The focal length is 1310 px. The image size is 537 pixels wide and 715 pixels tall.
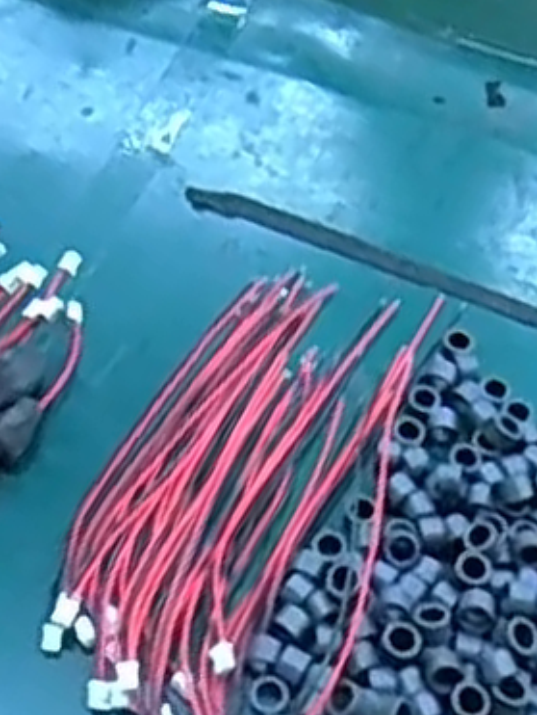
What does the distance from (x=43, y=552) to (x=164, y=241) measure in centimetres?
12.3

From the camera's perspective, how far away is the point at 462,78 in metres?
0.51

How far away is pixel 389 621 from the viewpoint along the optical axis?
36.5 cm

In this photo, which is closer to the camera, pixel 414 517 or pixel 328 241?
pixel 414 517

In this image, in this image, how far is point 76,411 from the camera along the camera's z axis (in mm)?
407

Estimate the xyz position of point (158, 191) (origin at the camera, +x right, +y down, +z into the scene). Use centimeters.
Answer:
(-3.9, -5.9, 46.6)

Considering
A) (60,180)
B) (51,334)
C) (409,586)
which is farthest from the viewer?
(60,180)

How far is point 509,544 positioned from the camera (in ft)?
1.26

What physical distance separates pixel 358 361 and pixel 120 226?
0.317 ft

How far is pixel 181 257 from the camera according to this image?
44.8cm

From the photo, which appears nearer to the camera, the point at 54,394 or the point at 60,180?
the point at 54,394

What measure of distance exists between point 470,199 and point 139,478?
0.540 feet

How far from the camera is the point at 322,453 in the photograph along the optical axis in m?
0.41

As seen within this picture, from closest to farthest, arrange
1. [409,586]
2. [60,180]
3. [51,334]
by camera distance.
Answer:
[409,586] → [51,334] → [60,180]

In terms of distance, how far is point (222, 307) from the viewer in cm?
43.6

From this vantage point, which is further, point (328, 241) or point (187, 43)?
point (187, 43)

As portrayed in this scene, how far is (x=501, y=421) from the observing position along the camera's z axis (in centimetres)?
41.0

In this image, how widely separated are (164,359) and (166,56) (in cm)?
14.4

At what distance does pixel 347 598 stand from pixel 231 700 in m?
0.04

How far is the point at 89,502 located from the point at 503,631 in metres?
0.12

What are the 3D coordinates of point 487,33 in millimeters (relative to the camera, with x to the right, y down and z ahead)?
(90, -132, 528)

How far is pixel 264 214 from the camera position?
0.46 metres

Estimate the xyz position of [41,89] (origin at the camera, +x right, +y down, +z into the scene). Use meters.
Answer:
(-0.086, -0.101, 0.489)
